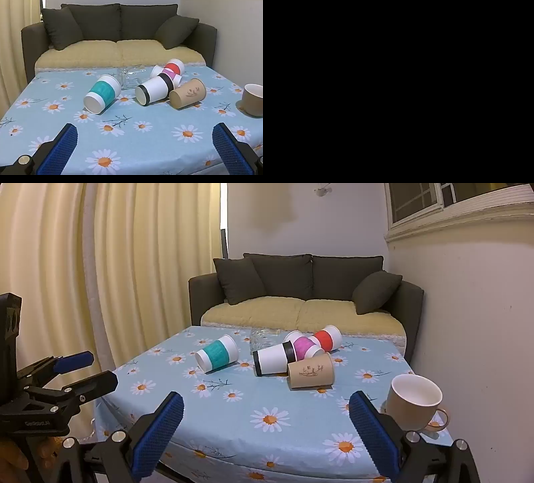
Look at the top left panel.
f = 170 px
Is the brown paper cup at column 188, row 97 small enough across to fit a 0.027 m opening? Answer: no
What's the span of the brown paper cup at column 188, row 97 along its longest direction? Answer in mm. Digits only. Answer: 106
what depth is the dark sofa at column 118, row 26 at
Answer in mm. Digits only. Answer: 1451
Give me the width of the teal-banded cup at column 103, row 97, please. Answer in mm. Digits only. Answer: 64
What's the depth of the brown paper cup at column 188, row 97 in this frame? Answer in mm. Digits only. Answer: 427
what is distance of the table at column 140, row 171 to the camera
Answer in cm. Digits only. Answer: 26.3
